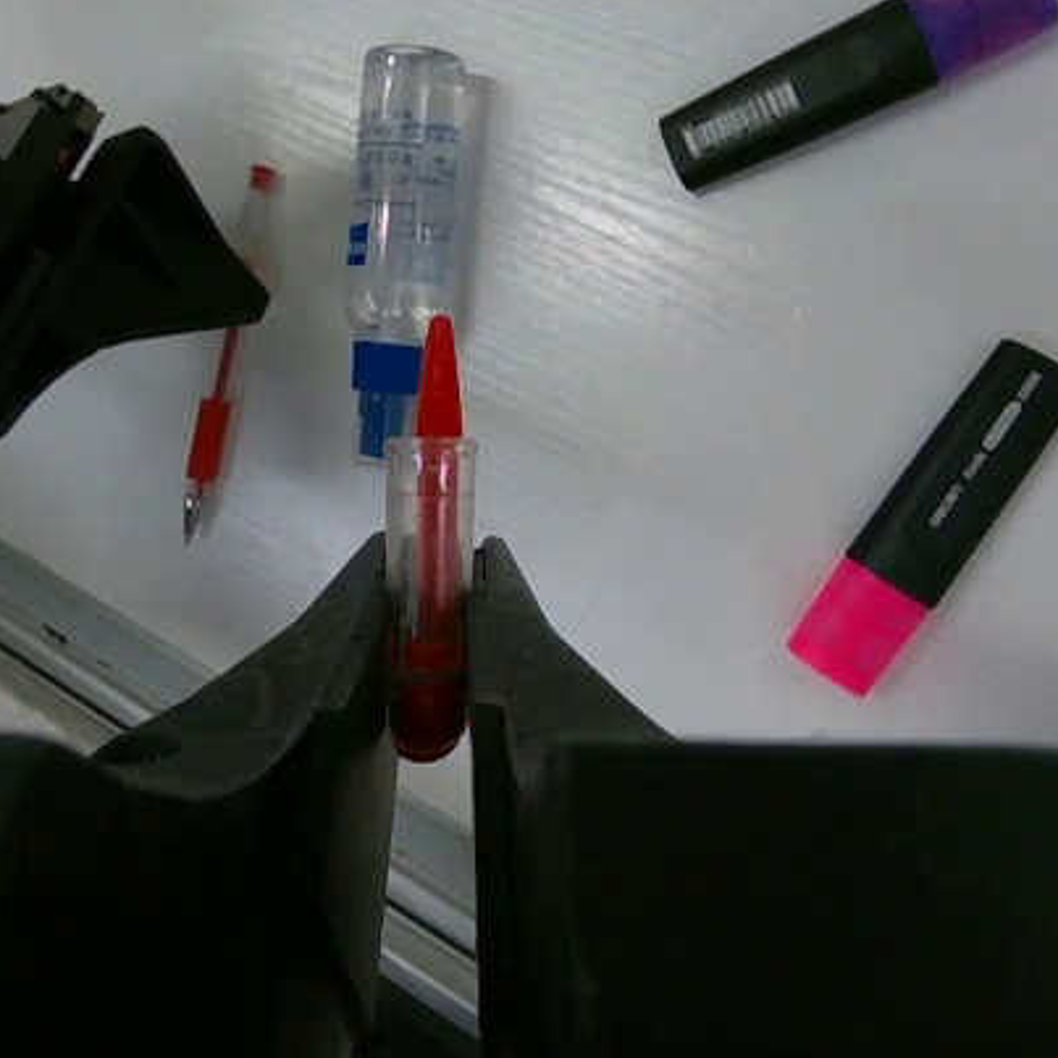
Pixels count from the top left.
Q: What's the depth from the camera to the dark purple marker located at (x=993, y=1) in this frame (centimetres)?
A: 26.5 centimetres.
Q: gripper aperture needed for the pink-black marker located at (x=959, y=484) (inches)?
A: 1.0 inches.
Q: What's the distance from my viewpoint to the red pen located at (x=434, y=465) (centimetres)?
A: 12.2 centimetres.
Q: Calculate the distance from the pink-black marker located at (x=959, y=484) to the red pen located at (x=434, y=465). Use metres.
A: 0.203 metres.
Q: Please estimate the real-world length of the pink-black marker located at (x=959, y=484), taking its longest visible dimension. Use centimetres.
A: 10.3 centimetres.
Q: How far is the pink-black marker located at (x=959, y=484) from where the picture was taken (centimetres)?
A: 27.4 centimetres.
